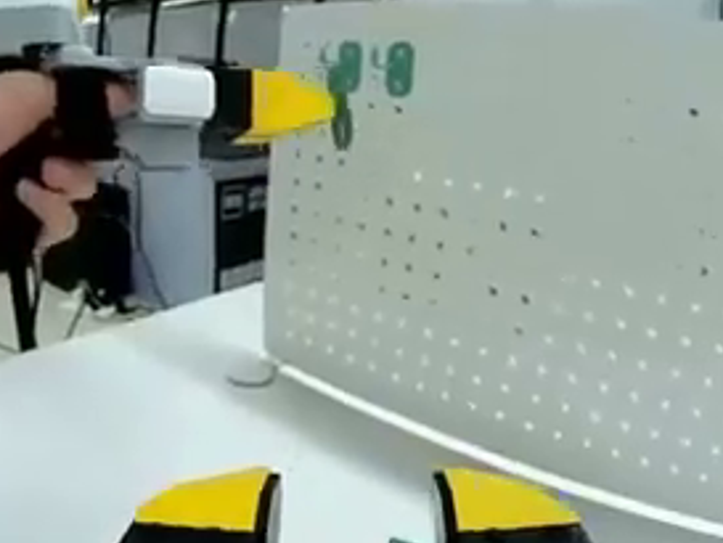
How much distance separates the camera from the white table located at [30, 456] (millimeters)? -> Approx. 384 mm
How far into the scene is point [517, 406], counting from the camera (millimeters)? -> Approx. 435 mm
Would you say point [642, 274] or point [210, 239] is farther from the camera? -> Point [210, 239]
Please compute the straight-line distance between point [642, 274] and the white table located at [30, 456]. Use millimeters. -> Approx. 488 mm
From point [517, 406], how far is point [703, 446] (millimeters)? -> Approx. 156 mm
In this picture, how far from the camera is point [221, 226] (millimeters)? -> Approx. 2394 mm
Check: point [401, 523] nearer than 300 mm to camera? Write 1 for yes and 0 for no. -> 0
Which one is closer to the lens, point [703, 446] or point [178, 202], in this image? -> Point [703, 446]
